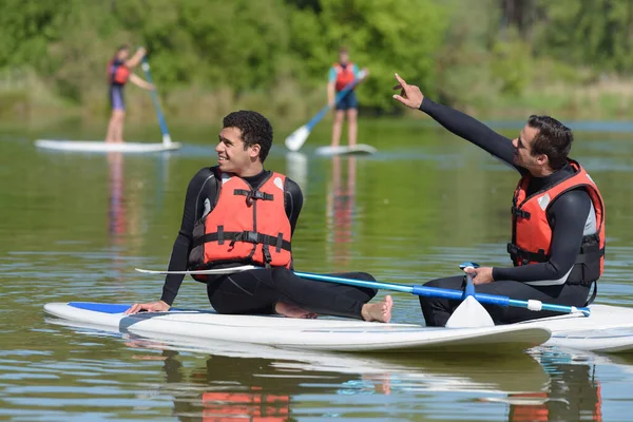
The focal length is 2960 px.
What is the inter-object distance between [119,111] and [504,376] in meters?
36.4

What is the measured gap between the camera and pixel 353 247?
23.0m

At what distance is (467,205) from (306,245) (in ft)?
29.3

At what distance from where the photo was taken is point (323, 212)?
29.5m

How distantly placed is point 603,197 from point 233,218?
19.6 m

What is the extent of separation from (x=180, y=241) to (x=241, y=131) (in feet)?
2.12

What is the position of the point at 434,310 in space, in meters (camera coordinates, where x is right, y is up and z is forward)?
(0.57, -0.49, 14.46)

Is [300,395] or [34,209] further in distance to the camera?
[34,209]

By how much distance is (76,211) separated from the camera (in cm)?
2917

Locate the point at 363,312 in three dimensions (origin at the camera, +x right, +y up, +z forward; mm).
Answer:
(228, -495, 14398)

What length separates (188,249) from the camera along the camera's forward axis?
48.0ft

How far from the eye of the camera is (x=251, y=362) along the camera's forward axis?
13.3m

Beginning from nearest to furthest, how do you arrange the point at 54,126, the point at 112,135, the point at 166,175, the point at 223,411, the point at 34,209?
the point at 223,411, the point at 34,209, the point at 166,175, the point at 112,135, the point at 54,126

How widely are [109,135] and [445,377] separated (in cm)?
3754

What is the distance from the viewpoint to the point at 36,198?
32219mm

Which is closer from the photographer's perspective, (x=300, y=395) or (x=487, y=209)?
(x=300, y=395)

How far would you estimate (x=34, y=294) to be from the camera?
689 inches

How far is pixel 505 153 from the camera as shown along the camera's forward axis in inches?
573

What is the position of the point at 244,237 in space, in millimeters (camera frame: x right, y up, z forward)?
(-352, -131, 14422)

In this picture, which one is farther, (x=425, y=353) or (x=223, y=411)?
(x=425, y=353)

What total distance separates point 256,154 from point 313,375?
2048 mm

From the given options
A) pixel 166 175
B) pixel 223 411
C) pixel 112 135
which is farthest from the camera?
pixel 112 135

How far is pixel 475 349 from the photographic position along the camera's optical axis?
13625 millimetres
